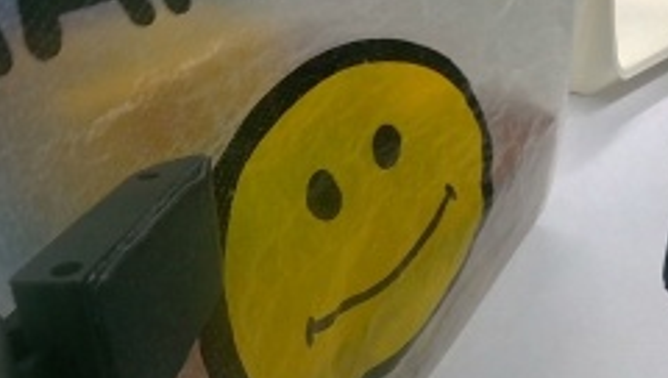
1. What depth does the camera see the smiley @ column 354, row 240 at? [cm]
About 15.7 centimeters.
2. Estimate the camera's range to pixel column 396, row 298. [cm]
About 17.7 centimeters.
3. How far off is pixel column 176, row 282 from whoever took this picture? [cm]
About 8.7 centimeters.
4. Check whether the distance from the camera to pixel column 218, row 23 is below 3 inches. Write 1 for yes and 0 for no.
0
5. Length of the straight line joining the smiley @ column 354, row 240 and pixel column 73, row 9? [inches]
About 3.3 inches.
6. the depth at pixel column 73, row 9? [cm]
About 10.0 centimeters.
